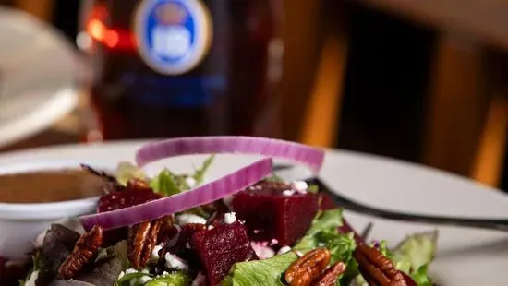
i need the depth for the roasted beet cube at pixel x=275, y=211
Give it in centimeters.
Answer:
44.1 cm
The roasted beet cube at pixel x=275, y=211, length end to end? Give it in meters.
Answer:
0.028 m
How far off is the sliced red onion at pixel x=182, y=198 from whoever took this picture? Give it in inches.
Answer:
17.1 in
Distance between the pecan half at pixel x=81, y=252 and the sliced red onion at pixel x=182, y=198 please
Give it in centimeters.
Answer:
3.8 cm
